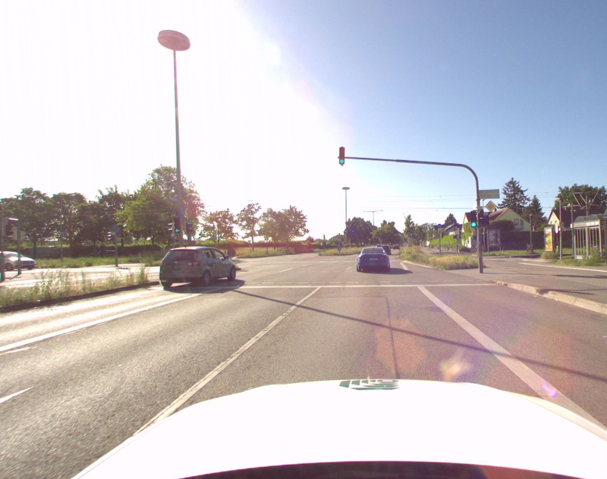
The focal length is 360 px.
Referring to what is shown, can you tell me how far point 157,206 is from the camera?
51.0 meters

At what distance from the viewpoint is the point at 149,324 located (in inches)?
303

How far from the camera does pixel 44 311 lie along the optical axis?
31.6 feet

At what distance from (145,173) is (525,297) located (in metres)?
54.3

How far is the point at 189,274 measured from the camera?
14206 mm

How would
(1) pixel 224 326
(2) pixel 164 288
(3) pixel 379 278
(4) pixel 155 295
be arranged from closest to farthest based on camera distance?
(1) pixel 224 326 → (4) pixel 155 295 → (2) pixel 164 288 → (3) pixel 379 278

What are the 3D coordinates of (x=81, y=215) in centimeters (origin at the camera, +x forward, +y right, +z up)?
(6378, -3405, 379)

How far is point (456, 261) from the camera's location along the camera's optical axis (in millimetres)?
20237

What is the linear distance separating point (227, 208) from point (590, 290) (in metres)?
70.3

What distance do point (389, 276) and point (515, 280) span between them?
5581 millimetres

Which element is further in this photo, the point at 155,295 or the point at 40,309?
the point at 155,295

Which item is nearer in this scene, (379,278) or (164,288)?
(164,288)

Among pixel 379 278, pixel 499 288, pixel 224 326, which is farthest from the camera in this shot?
pixel 379 278

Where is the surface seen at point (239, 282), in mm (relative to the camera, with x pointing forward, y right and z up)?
(15608, -2477, -1747)

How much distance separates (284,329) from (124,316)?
3.94 metres

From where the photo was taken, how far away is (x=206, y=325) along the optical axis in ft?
23.5

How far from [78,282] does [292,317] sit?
32.3 ft

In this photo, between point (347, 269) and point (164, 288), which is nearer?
point (164, 288)

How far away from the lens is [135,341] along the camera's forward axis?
624 centimetres

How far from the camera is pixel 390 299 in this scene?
959cm

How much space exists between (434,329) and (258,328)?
3.13 meters

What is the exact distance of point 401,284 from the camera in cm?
1312

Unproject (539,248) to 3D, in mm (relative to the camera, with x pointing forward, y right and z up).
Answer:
(45327, 32840, -1136)
